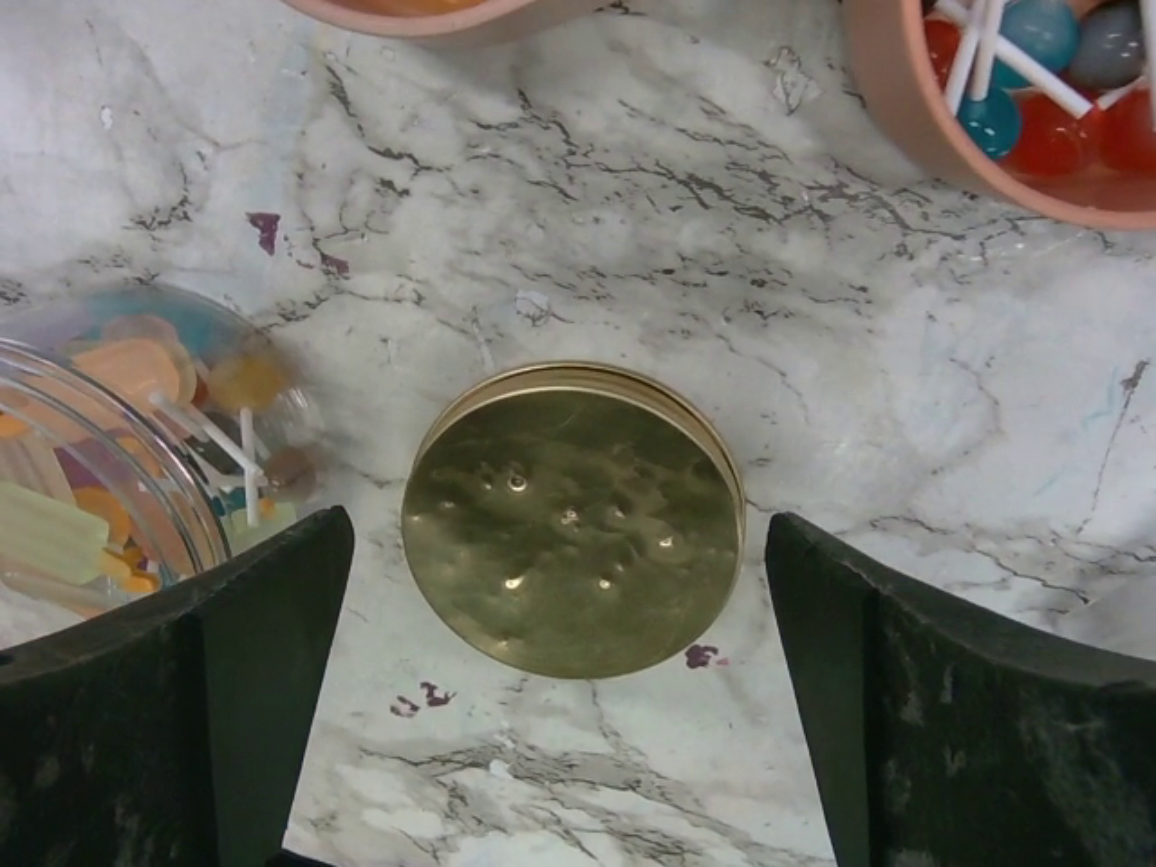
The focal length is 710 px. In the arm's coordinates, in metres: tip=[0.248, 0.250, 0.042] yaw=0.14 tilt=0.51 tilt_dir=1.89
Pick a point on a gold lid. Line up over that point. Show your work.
Gold lid: pixel (573, 519)
Going straight down, the gripper lands at: (565, 496)
Error right in the picture ~ 0.001 m
Error up in the picture ~ -0.006 m
Picture right, in the arm's axes = (cos(yaw), sin(yaw)) = (cos(0.14), sin(0.14)) = (0.990, 0.140)
Picture up, in the arm's axes = (-sin(yaw), cos(yaw)) = (-0.140, 0.990)
Move = error right * picture right + error up * picture up = 0.001 * (0.990, 0.140) + (-0.006) * (-0.140, 0.990) = (0.002, -0.006) m
Target = tip + move = (0.248, 0.250) + (0.002, -0.006) = (0.250, 0.244) m
Distance to move = sqrt(0.002**2 + (-0.006)**2) = 0.006 m
Lined up before moving (within 0.02 m)? 0.006 < 0.02, so yes
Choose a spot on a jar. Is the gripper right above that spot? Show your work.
Jar: pixel (100, 452)
Going straight down, the gripper lands at: (565, 496)
Error right in the picture ~ -0.096 m
Error up in the picture ~ 0.018 m
Picture right, in the arm's axes = (cos(yaw), sin(yaw)) = (cos(0.14), sin(0.14)) = (0.990, 0.140)
Picture up, in the arm's axes = (-sin(yaw), cos(yaw)) = (-0.140, 0.990)
Move = error right * picture right + error up * picture up = -0.096 * (0.990, 0.140) + 0.018 * (-0.140, 0.990) = (-0.098, 0.004) m
Target = tip + move = (0.248, 0.250) + (-0.098, 0.004) = (0.150, 0.254) m
Distance to move = sqrt((-0.098)**2 + 0.004**2) = 0.098 m
Lined up (within 0.02 m)? 0.098 >= 0.02, so no
